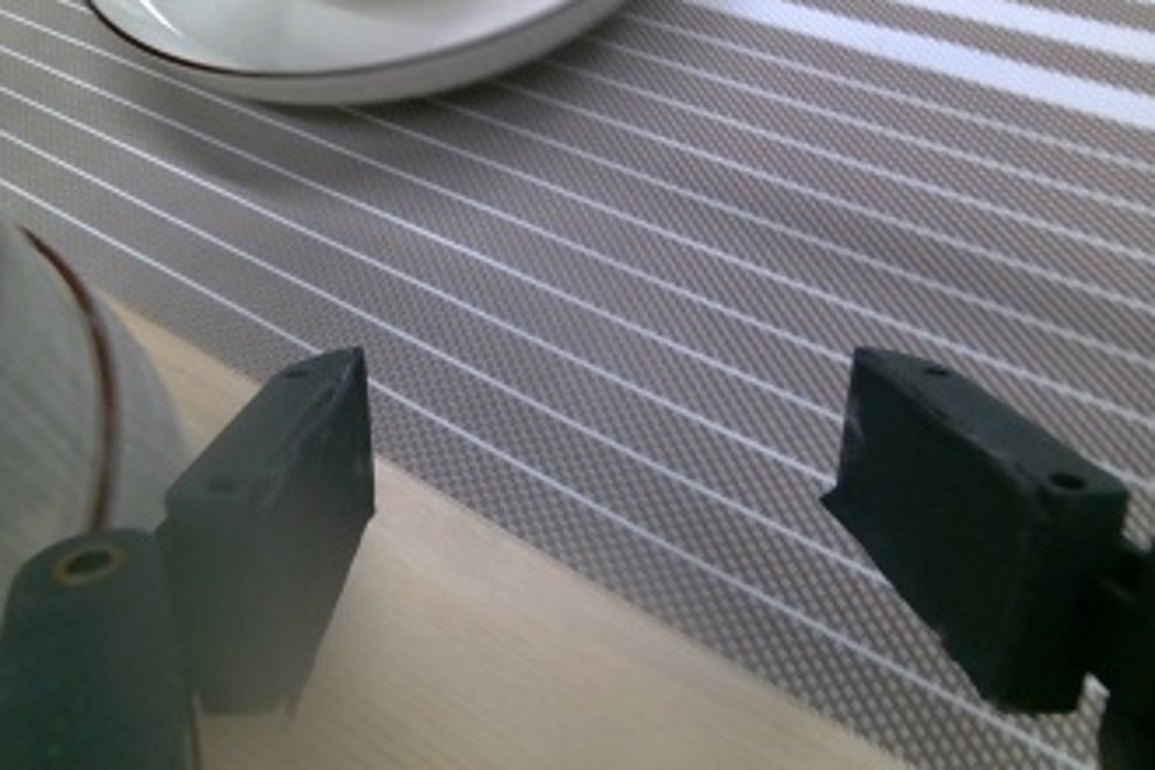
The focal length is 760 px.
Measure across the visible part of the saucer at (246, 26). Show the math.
Real span: about 12.4 cm
Edge pixels: (99, 17), (603, 17)
Span in the image = 603 - 99 = 504 px
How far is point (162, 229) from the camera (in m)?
0.193
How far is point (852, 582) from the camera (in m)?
0.133
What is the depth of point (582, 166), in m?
0.188
